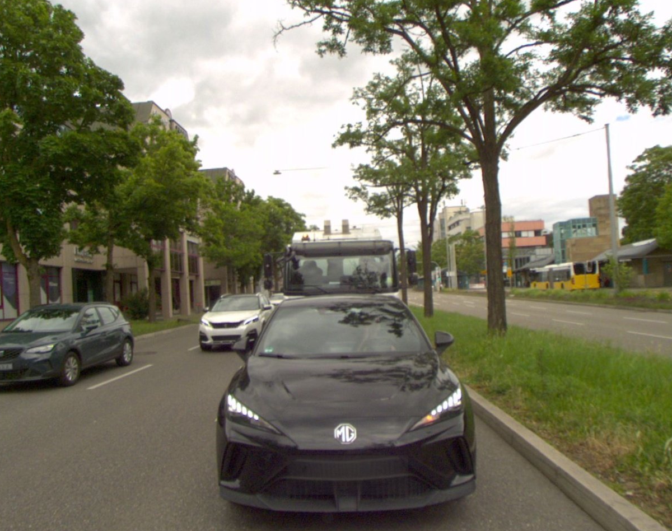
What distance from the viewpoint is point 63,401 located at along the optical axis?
8.46 meters

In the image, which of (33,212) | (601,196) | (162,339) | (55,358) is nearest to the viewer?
(55,358)

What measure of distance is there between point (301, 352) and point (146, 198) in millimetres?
19189

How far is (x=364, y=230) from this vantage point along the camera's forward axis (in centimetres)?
1208

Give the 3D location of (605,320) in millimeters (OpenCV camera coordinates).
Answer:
(10992, 2312, 20961)

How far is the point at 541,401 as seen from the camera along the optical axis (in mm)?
5785

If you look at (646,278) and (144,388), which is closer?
(144,388)

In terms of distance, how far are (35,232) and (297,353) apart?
13.5 metres

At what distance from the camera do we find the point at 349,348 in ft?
20.4

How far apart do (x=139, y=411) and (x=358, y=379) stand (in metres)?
4.80

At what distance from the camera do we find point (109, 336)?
10814mm

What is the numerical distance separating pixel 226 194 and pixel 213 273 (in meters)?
8.44

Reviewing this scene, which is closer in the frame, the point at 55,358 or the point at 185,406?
the point at 185,406

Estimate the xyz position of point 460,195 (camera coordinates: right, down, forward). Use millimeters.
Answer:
(4744, -2615, 19819)

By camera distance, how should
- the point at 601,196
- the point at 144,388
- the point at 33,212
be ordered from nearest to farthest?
the point at 144,388 → the point at 33,212 → the point at 601,196

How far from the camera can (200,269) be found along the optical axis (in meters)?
44.5

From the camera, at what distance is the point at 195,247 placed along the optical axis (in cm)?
4370

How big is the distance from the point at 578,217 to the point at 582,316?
48.5 metres

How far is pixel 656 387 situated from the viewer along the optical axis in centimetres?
653

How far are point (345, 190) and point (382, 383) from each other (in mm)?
18272

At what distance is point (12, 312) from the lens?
25.7 metres

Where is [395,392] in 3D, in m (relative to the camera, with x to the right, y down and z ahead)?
(0.42, 0.90, 3.55)

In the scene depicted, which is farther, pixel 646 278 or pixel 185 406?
pixel 646 278
